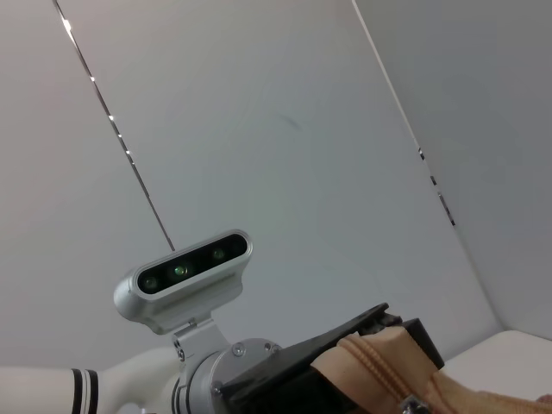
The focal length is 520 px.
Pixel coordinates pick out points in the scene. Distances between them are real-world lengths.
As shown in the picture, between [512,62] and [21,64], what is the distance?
0.627 meters

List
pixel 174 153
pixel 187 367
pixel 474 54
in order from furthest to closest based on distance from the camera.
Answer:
pixel 174 153 > pixel 474 54 > pixel 187 367

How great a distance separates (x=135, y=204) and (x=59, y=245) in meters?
0.114

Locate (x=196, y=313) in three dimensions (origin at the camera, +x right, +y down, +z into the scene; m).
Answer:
(-0.059, 0.073, 0.361)

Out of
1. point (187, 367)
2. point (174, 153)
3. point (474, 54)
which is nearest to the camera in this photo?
point (187, 367)

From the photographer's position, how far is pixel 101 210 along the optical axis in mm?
724

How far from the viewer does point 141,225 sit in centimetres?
73.5

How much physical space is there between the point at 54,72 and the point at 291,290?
0.449 m

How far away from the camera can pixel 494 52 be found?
637mm

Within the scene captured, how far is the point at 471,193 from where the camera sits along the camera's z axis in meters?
0.777

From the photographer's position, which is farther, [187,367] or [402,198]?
[402,198]

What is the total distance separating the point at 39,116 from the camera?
0.709 meters

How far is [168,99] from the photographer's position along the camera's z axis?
0.744 m

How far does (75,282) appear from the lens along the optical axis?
0.717 metres

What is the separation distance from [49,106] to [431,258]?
0.603 metres

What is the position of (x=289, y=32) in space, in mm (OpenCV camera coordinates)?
(11, -262, 783)

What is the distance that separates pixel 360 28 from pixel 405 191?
260mm

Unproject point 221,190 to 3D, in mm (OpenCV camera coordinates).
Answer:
(-88, -26, 758)

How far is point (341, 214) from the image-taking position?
2.615 ft

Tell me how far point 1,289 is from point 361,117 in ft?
1.844

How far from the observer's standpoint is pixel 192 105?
2.463 ft

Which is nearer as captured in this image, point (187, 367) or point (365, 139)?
point (187, 367)
